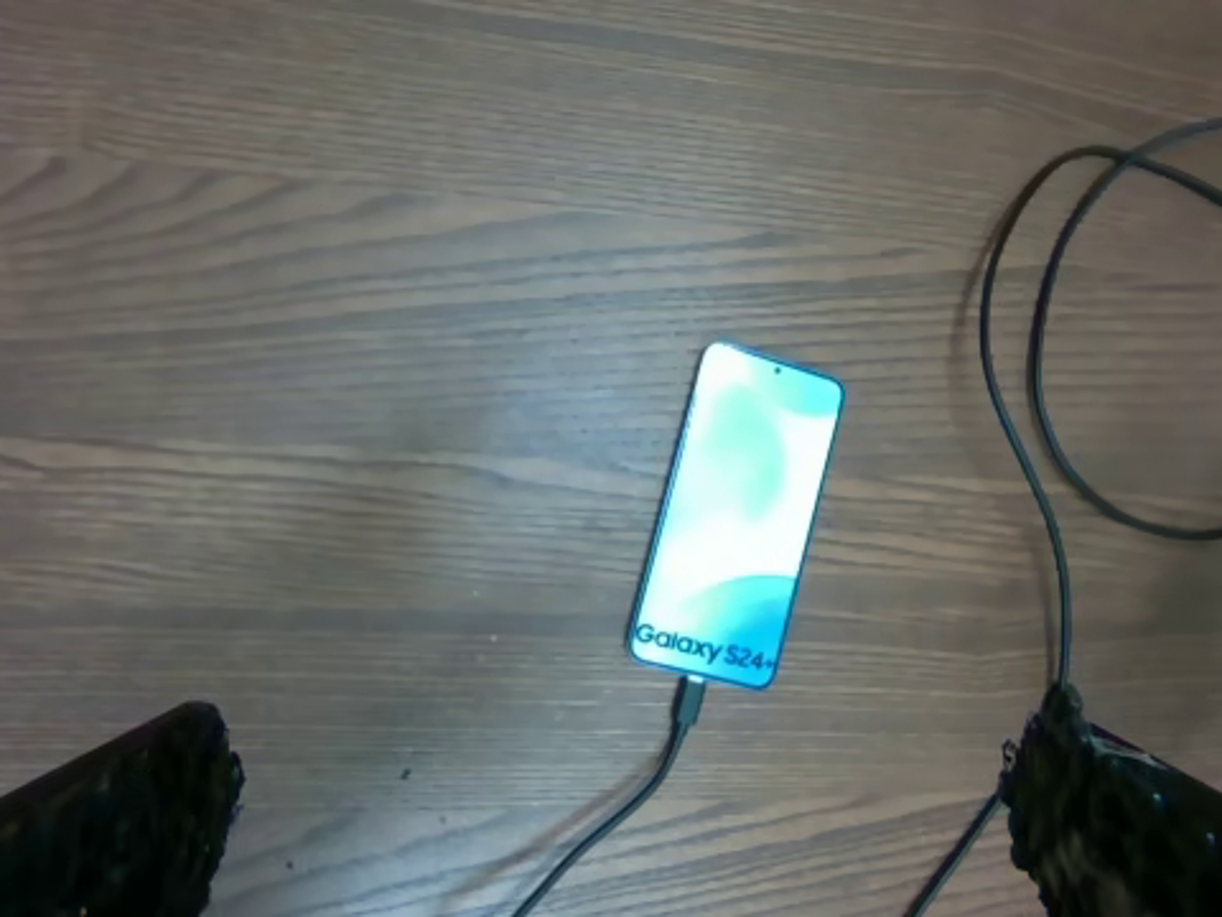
<question>Give me the width of the phone, please. Use cm. Reply in plain English.</question>
<answer>7.4 centimeters, roughly.</answer>
<question>how long is the phone actually, not in the image
Use cm. Reply in plain English.</question>
<answer>About 15.8 centimeters, I think.</answer>
<question>Could you estimate how far the phone is from the camera (cm)? Reply in plain English.</question>
<answer>It's roughly 40.5 centimeters from the lens.</answer>
